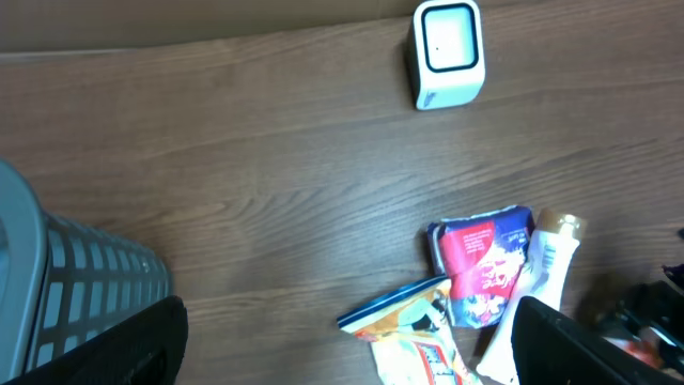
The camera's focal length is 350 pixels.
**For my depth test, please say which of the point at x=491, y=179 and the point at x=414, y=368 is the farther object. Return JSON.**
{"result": "point at x=491, y=179"}

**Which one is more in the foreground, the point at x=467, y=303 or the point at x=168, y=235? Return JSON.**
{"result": "point at x=467, y=303"}

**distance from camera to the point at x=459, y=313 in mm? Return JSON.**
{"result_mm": 400}

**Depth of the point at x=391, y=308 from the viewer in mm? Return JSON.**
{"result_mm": 397}

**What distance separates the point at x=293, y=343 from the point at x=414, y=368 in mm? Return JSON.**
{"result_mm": 152}

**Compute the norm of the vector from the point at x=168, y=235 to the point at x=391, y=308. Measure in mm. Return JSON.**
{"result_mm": 308}

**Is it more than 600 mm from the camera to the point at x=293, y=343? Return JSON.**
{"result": false}

